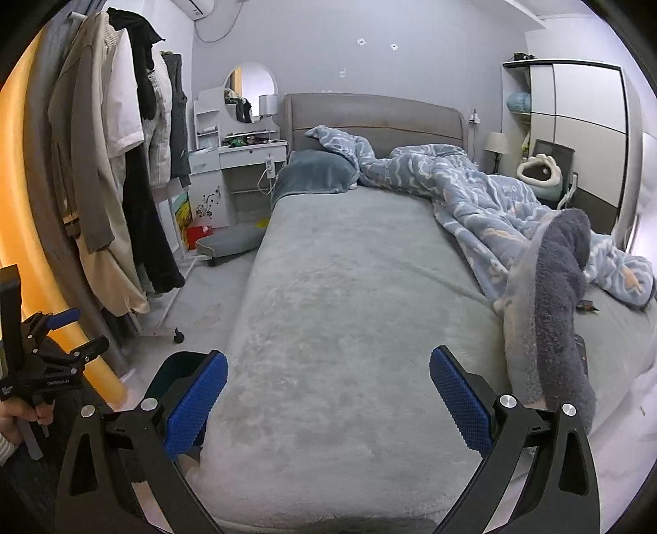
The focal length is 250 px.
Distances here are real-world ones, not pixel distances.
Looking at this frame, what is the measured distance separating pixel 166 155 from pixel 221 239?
699 mm

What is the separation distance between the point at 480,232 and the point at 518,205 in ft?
1.749

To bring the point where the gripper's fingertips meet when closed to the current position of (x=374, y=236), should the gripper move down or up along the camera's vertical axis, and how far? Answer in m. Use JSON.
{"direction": "up", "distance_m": 0.142}

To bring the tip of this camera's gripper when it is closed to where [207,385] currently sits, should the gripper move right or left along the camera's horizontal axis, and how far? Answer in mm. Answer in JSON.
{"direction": "left", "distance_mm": 49}

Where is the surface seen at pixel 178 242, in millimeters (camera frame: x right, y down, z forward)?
(-934, -211, 1371)

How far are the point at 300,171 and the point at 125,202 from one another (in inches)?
32.37

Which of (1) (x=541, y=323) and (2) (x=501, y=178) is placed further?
(2) (x=501, y=178)

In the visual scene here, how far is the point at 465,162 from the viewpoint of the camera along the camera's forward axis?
136.9 cm

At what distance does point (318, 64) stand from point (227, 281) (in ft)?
5.906

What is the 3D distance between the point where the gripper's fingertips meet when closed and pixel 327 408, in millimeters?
158

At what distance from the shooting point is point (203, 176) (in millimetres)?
1553

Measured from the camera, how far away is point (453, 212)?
26.31 inches

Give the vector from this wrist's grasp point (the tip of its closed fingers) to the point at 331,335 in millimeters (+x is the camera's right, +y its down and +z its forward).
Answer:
(3, 46, 219)

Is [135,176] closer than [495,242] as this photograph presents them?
No

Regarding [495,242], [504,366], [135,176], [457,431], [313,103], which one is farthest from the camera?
[313,103]

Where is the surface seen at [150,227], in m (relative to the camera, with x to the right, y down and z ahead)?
(-0.540, -0.150, 0.616)

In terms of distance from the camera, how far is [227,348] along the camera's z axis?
1.164 ft

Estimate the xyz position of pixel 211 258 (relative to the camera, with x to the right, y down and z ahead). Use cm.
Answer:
(-70.0, -10.9, 140.2)

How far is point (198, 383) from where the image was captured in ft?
0.259

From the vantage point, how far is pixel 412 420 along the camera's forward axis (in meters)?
0.227

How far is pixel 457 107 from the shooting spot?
5.590 feet

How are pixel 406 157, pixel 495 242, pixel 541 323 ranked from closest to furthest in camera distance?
pixel 541 323
pixel 495 242
pixel 406 157

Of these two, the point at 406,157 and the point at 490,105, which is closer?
the point at 406,157

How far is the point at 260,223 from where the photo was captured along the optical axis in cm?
183.7

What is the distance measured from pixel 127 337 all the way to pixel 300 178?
109.6 cm

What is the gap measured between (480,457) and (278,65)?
91.93 inches

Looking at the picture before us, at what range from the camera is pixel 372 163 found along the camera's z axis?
1173 mm
